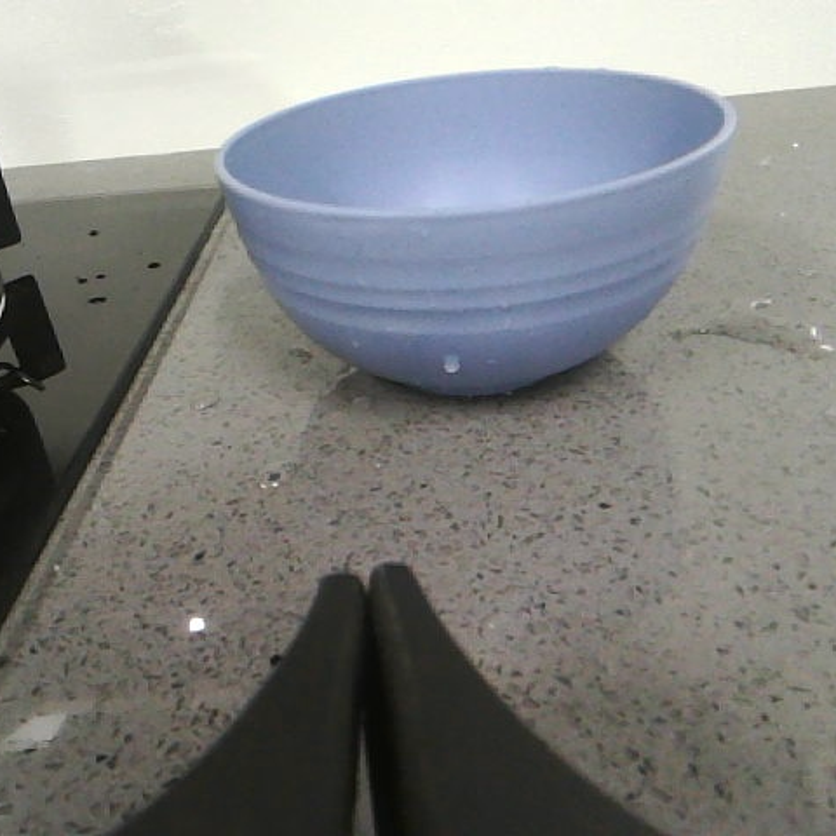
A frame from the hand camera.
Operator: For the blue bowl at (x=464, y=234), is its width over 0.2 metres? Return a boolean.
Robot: false
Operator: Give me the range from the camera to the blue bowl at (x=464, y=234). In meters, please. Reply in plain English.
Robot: Looks like 0.193 metres.
